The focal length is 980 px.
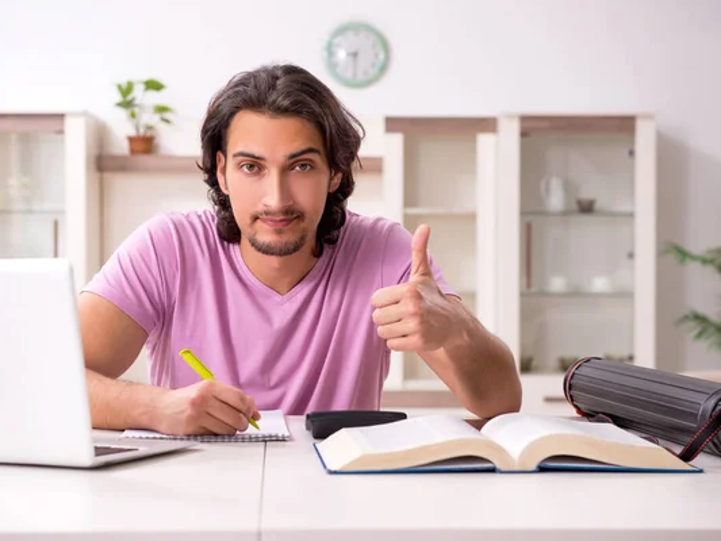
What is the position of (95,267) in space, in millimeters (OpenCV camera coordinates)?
(-1207, -15, 4440)

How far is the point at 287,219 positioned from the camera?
1.93m

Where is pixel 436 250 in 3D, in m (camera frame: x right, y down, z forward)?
(0.35, -0.09, 4.50)

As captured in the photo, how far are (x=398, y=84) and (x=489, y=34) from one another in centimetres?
50

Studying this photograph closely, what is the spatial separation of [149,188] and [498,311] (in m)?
1.70

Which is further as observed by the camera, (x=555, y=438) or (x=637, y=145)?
(x=637, y=145)

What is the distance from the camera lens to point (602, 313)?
446cm

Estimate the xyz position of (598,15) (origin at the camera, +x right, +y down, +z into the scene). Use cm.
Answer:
(114, -123, 472)

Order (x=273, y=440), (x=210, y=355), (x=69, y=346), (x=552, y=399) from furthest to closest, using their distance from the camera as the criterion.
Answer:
(x=552, y=399), (x=210, y=355), (x=273, y=440), (x=69, y=346)

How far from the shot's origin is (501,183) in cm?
434

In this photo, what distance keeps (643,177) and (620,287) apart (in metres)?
0.50

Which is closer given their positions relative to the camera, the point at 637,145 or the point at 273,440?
the point at 273,440

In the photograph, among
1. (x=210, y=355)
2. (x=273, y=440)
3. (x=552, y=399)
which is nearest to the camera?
(x=273, y=440)

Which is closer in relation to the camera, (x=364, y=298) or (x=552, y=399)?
(x=364, y=298)

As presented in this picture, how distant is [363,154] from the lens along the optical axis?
14.8 ft

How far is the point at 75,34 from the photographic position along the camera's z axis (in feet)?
15.1

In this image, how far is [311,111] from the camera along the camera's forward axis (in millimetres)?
1980

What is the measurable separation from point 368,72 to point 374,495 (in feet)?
12.5

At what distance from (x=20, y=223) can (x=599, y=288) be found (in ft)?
8.66

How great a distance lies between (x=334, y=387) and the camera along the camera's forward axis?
1980 mm

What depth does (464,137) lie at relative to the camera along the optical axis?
4437 millimetres

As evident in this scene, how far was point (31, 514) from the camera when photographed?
926mm

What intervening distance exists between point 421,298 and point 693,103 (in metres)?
3.71
